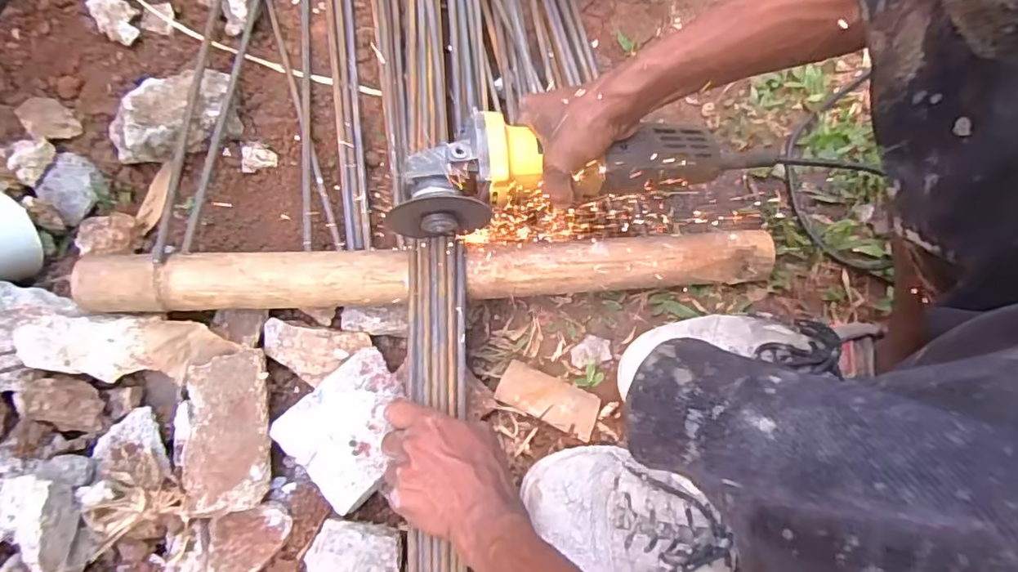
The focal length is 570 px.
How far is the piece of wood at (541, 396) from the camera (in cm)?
51.7
